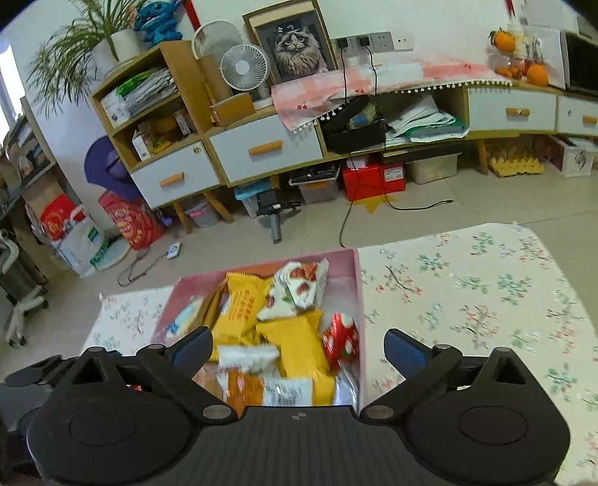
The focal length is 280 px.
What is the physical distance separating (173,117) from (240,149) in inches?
14.68

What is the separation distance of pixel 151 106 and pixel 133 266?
767 millimetres

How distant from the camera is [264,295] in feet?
1.01

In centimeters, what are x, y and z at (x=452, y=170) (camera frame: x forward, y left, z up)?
(93.5, -59.9, 37.0)

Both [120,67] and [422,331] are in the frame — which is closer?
[422,331]

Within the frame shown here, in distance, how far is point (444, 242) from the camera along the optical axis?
1.086 ft

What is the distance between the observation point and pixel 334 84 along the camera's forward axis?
2.476 ft

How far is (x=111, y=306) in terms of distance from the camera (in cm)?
45.1

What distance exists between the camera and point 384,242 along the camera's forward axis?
82.6 cm

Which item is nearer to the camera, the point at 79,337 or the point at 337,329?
the point at 337,329

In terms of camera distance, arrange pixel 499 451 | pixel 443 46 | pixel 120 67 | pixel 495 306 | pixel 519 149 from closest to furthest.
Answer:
1. pixel 499 451
2. pixel 495 306
3. pixel 120 67
4. pixel 443 46
5. pixel 519 149

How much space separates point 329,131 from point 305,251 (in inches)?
15.99

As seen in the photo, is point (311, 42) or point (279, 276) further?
point (311, 42)

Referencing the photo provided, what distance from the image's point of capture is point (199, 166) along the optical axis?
93.4 centimetres

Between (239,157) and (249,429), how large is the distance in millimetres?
980

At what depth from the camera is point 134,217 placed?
3.828 ft

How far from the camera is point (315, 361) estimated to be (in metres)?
0.22

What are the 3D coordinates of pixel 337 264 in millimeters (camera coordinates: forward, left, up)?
(322, -43, 0)

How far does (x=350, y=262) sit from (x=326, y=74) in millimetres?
832

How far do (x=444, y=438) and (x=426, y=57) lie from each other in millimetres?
1191

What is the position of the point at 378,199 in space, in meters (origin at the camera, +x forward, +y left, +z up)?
(0.982, -0.286, 0.237)

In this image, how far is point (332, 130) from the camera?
83.3 centimetres

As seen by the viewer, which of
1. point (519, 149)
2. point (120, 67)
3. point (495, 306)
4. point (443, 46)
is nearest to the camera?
point (495, 306)
